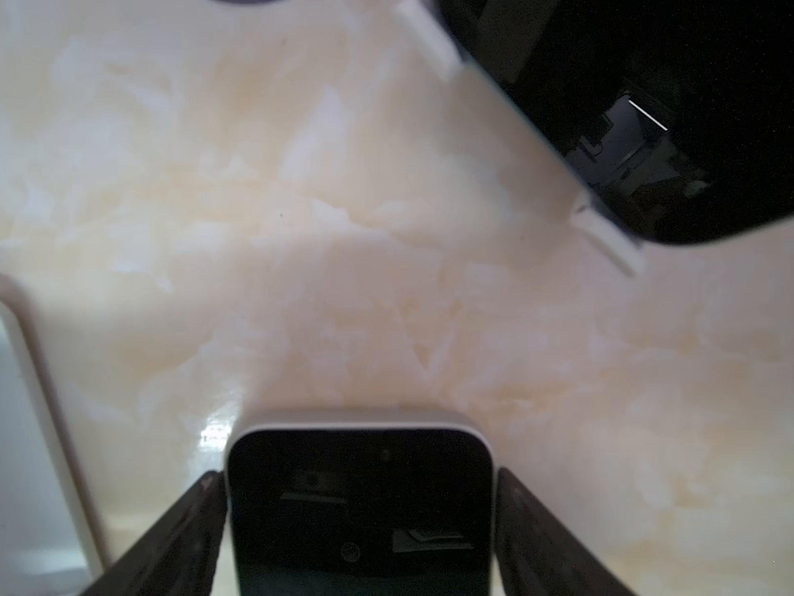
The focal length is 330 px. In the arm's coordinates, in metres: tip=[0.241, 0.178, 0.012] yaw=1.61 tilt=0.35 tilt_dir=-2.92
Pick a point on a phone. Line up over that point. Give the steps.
Phone: pixel (362, 510)
Spot straight below the gripper: (349, 489)
Gap right in the picture ≈ 0.004 m
Gap up in the picture ≈ -0.002 m
Picture right, in the arm's axes = (cos(yaw), sin(yaw)) = (cos(1.61), sin(1.61)) = (-0.039, 0.999)
Picture up, in the arm's axes = (-sin(yaw), cos(yaw)) = (-0.999, -0.039)
Move = gap right × picture right + gap up × picture up = 0.004 × (-0.039, 0.999) + (-0.002) × (-0.999, -0.039) = (0.002, 0.004) m
Target = tip + move = (0.241, 0.178) + (0.002, 0.004) = (0.243, 0.182) m
Distance to move = √(0.002² + 0.004²) = 0.004 m
Lined up already (within 0.02 m)? 0.004 < 0.02, so yes
